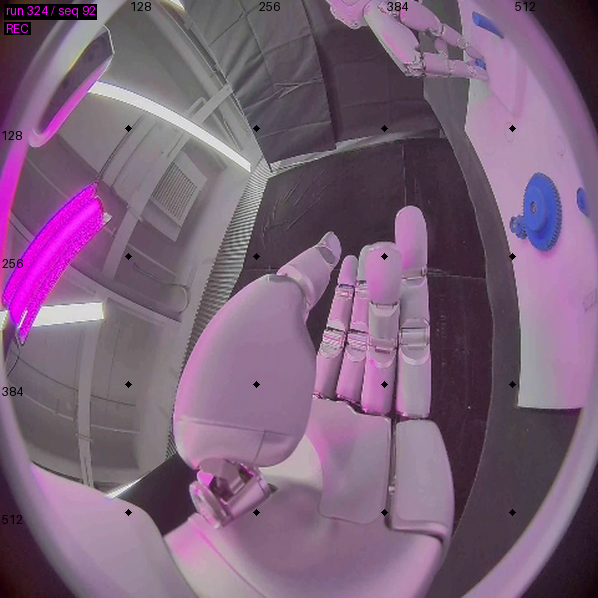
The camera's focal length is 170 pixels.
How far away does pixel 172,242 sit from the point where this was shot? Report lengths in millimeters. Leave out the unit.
1523

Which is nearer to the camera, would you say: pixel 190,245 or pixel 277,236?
pixel 277,236

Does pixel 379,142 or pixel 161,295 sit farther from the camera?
pixel 161,295

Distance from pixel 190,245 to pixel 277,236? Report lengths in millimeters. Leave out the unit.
1204

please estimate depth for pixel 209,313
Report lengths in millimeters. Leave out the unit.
1150

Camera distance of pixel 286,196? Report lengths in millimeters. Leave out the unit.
1151

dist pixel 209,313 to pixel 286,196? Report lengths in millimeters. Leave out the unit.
897

